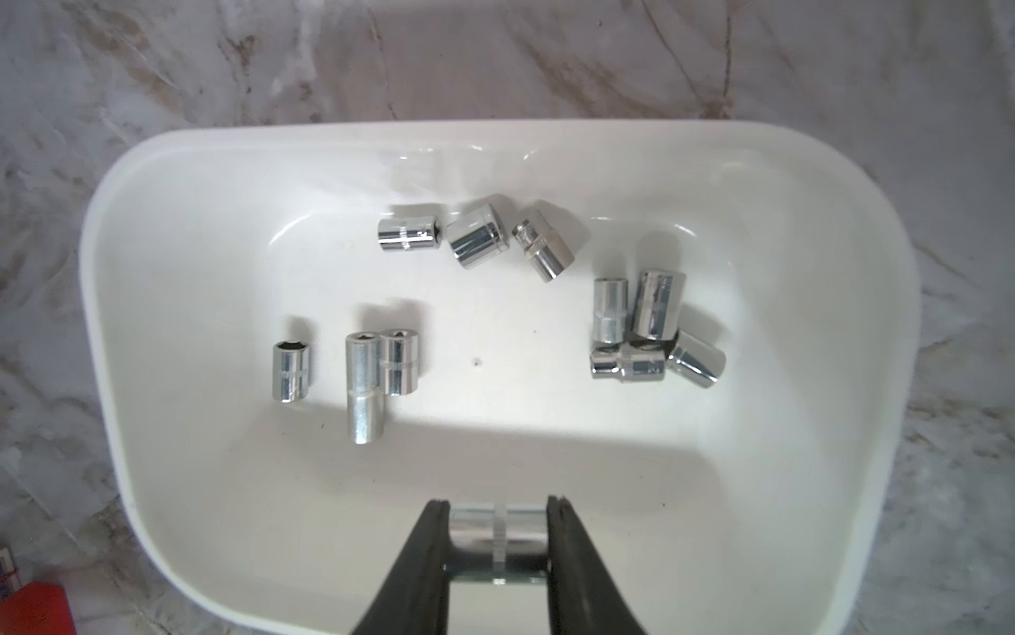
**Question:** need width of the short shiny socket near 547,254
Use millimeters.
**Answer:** 16 mm

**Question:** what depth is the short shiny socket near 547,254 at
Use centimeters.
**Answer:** Maybe 14.7 cm.

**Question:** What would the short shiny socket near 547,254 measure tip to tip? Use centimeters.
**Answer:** It measures roughly 2.6 cm.

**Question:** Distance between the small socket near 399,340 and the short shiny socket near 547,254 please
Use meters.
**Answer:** The distance is about 0.075 m.

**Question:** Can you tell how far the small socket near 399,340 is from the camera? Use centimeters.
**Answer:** Somewhere near 16.2 cm.

